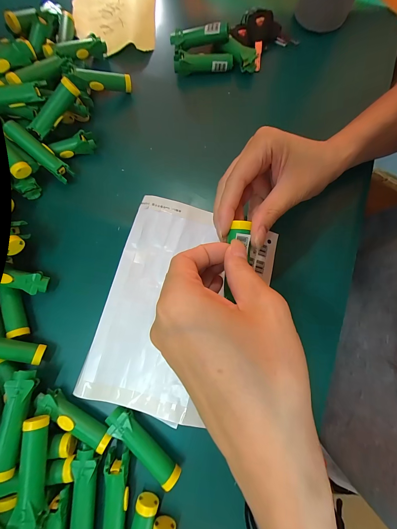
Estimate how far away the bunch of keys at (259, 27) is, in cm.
32.9
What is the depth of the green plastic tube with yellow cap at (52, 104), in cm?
27.4
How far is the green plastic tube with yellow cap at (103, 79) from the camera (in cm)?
30.6
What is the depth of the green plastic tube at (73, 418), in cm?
22.3
